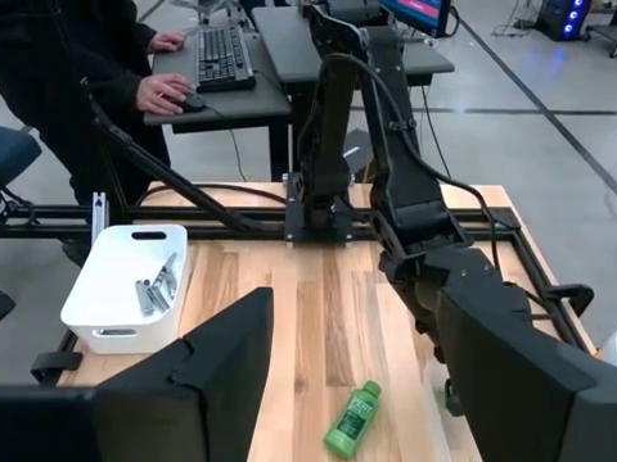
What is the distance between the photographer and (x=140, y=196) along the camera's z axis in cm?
83.0

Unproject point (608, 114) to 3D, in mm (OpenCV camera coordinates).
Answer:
(2341, -908, 3184)

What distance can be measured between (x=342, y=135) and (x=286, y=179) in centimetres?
31.7

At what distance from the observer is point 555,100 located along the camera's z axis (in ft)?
10.984

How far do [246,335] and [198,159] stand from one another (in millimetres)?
2370

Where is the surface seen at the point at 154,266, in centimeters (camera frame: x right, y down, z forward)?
(-25.8, 6.0, 70.6)

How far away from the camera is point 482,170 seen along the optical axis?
2.576 meters

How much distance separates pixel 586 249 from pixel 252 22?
6.172ft

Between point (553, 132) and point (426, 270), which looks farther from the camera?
point (553, 132)

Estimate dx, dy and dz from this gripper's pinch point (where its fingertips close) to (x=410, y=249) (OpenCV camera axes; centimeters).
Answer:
(9.0, 0.0, 31.0)

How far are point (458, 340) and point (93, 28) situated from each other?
121.2cm

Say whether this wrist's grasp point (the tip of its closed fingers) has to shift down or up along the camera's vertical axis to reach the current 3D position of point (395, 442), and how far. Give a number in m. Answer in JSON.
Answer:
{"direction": "down", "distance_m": 0.243}

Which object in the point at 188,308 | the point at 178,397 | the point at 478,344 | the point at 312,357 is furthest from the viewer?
the point at 188,308

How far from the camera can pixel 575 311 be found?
65.6 centimetres

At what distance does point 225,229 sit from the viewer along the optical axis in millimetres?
778

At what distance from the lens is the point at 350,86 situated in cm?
54.1

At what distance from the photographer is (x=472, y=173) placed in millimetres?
2537

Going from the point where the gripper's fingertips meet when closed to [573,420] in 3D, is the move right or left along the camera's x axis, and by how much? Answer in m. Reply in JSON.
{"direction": "right", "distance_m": 0.024}

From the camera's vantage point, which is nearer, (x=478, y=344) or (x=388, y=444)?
(x=478, y=344)

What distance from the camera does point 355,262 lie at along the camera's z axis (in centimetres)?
74.1

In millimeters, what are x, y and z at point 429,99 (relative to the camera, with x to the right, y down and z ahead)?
(972, -1053, 3318)

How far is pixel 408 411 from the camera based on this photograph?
1.770 ft

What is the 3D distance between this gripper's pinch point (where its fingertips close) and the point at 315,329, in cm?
54.2

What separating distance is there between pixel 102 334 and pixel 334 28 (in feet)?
1.589

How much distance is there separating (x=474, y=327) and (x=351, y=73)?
1.606 feet

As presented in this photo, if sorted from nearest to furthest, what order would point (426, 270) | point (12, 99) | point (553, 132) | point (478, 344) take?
point (478, 344)
point (426, 270)
point (12, 99)
point (553, 132)

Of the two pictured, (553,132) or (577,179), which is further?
(553,132)
